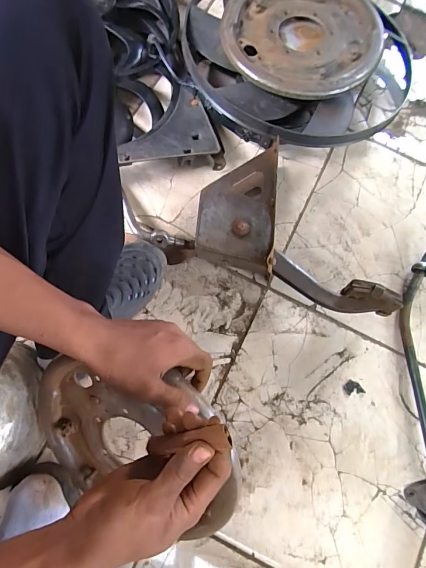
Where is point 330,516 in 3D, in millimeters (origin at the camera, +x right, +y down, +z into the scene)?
(185, 367, 554)

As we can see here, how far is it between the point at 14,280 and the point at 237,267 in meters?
0.399

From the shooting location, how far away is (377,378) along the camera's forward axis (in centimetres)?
60.5

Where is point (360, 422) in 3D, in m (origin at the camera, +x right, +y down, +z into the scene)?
(0.247, 0.232, 0.589)

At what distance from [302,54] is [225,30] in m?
0.143

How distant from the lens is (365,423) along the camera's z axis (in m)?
0.588

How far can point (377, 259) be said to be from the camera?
2.159 ft

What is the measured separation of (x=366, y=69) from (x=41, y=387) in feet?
2.329

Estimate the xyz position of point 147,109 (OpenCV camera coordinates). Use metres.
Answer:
(-0.134, -0.355, 0.717)

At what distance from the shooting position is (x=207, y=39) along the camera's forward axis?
2.091 ft

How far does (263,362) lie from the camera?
0.609 m

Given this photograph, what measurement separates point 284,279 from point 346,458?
31.1 centimetres

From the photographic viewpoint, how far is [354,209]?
2.231ft

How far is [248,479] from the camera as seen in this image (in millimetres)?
566

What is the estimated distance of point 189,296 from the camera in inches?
24.98

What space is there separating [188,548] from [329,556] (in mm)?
217

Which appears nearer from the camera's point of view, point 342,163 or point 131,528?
point 131,528

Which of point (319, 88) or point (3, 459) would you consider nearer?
point (3, 459)

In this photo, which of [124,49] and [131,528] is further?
[124,49]

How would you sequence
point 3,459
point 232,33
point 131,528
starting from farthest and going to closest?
point 232,33, point 3,459, point 131,528

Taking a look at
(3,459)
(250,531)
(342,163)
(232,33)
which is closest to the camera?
(3,459)

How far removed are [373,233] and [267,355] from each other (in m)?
0.309

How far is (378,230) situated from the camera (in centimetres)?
66.8
